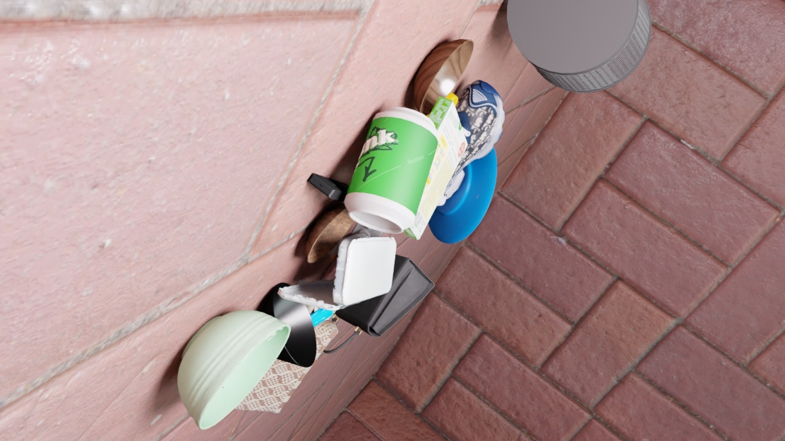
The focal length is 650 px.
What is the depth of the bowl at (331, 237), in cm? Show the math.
Edges: (347, 210), (306, 256)
Real span ≈ 8.4 cm
Apparent span = √((347 − 306)² + (256 − 210)²) = 62 px
Depth = focal length × real span ÷ apparent span = 650 × 8.4 ÷ 62 = 88.1 cm
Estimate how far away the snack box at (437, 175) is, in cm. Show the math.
Edges: (449, 93), (419, 238)
Real span ≈ 20.7 cm
Apparent span = √((449 − 419)² + (238 − 93)²) = 148 px
Depth = focal length × real span ÷ apparent span = 650 × 20.7 ÷ 148 = 90.9 cm
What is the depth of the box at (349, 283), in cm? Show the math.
Edges: (278, 295), (395, 255)
Real span ≈ 18.3 cm
Apparent span = √((395 − 278)² + (295 − 255)²) = 124 px
Depth = focal length × real span ÷ apparent span = 650 × 18.3 ÷ 124 = 95.9 cm
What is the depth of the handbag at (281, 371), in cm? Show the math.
Edges: (333, 320), (256, 411)
Real span ≈ 19.0 cm
Apparent span = √((333 − 256)² + (411 − 320)²) = 119 px
Depth = focal length × real span ÷ apparent span = 650 × 19.0 ÷ 119 = 103.8 cm
